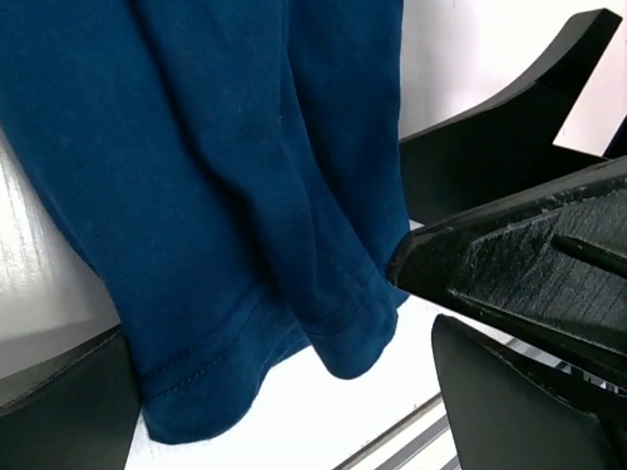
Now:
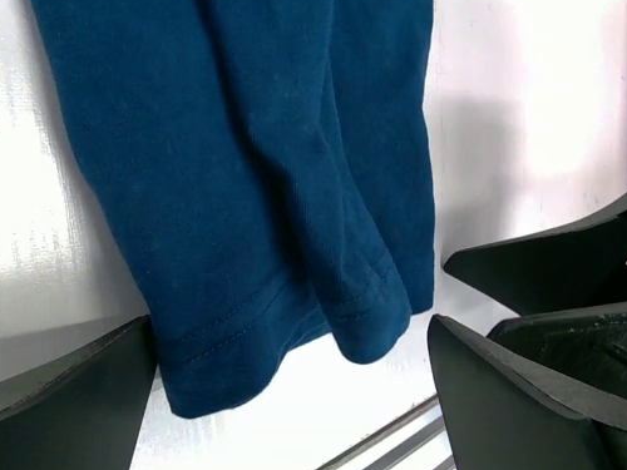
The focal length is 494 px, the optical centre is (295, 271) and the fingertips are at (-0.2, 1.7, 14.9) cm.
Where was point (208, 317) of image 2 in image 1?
[174, 351]
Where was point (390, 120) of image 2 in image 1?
[362, 119]
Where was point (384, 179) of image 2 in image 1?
[360, 181]
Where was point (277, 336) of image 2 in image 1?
[255, 358]
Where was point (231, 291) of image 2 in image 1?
[197, 323]
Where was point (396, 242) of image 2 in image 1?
[378, 245]
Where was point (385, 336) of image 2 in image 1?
[369, 348]
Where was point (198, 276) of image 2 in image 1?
[161, 311]
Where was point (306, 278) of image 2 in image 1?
[281, 295]
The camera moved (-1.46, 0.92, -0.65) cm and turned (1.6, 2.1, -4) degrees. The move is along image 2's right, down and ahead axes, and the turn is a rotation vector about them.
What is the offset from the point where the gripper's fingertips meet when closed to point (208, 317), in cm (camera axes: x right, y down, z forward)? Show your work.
Same point in image 1: (174, 351)
Lens distortion: small
With the camera's turn undone = (174, 351) rotated by (-1.6, -2.1, 4) degrees = (148, 357)
Disparity in x = 148 - 208 = -60 px
Pixels from centre = 148 - 295 = -147 px
Depth = (focal length * move right - pixels from centre * move ahead) / disparity = (494 * (-1.46) - (-147) * (-0.65)) / (-60) = (-721.24 - 95.55) / (-60) = -816.79 / (-60) = 13.6 cm
Right of the camera = (x - centre x) * depth / focal length = (208 - 295) * 13.6 / 494 = -2.4 cm
Down from the camera = (y - centre y) * depth / focal length = (317 - 271) * 13.6 / 494 = 1.3 cm
From the fingertips = (right, down, depth) - fingertips = (-2.4, 1.3, 13.6) - (-0.2, 1.7, 14.9) = (-2.2, -0.4, -1.3) cm
Would the fingertips close on that exact spot? maybe
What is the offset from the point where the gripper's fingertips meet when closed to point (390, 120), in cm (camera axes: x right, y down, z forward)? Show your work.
Same point in image 1: (362, 119)
Lens distortion: small
With the camera's turn undone = (362, 119) rotated by (-1.6, -2.1, 4) degrees = (353, 139)
Disparity in x = 353 - 390 = -37 px
Pixels from centre = 353 - 295 = 58 px
Depth = (focal length * move right - pixels from centre * move ahead) / disparity = (494 * (-1.46) - 58 * (-0.65)) / (-37) = (-721.24 - (-37.7)) / (-37) = -683.54 / (-37) = 18.5 cm
Right of the camera = (x - centre x) * depth / focal length = (390 - 295) * 18.5 / 494 = 3.6 cm
Down from the camera = (y - centre y) * depth / focal length = (120 - 271) * 18.5 / 494 = -5.7 cm
From the fingertips = (right, down, depth) - fingertips = (3.6, -5.7, 18.5) - (-0.2, 1.7, 14.9) = (3.8, -7.4, 3.6) cm
Would the fingertips close on that exact spot? no
